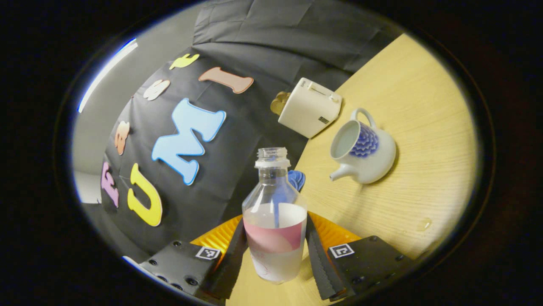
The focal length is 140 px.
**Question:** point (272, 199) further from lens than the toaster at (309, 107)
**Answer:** no

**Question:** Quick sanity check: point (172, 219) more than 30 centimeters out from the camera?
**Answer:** yes

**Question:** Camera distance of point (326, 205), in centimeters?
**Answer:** ~23.0 centimeters

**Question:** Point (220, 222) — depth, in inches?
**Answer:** ~19.4 inches

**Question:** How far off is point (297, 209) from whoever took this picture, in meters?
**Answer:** ~0.102 meters

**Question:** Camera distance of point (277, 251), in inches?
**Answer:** ~3.5 inches

